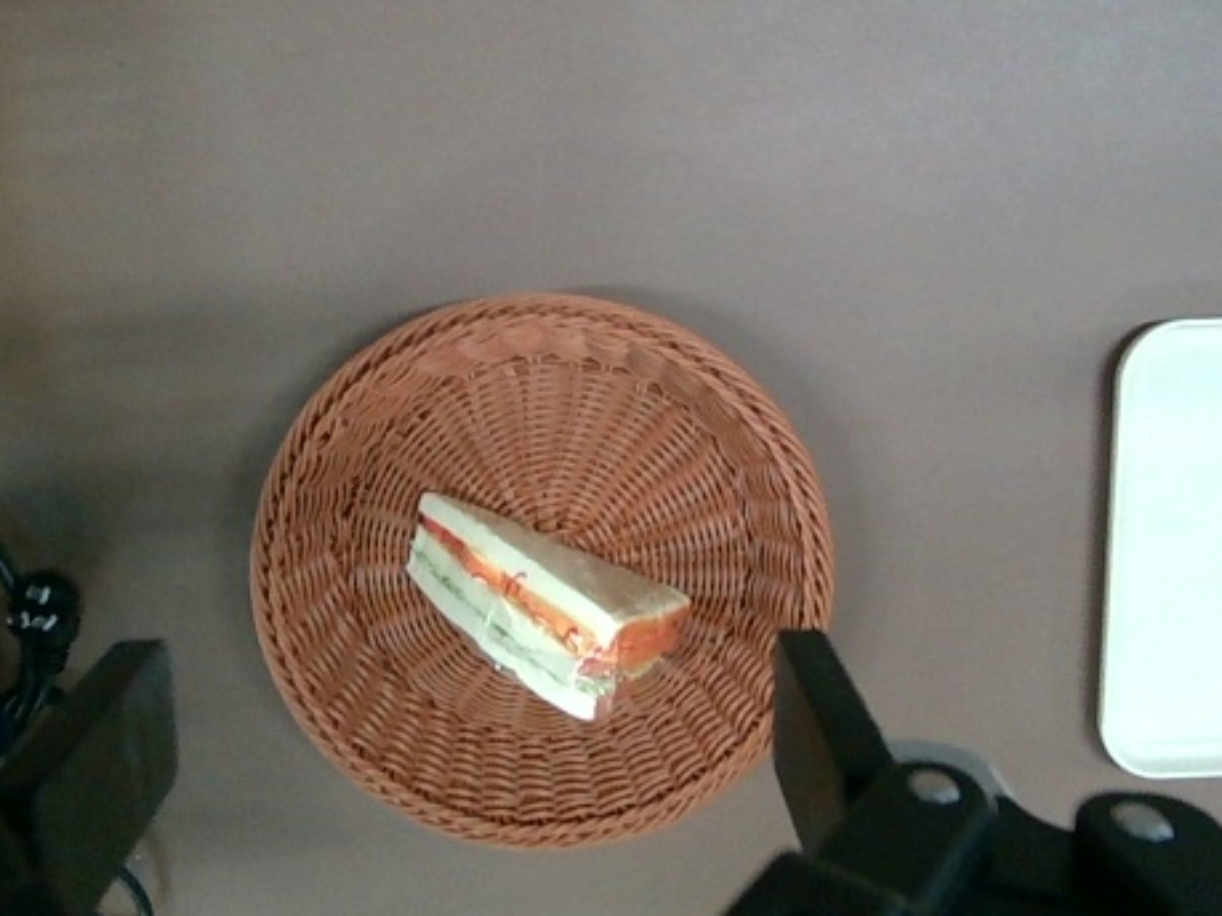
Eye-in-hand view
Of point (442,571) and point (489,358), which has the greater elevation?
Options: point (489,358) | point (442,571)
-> point (442,571)
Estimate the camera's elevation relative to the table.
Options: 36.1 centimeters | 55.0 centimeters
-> 55.0 centimeters
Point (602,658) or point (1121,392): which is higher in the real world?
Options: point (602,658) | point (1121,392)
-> point (602,658)
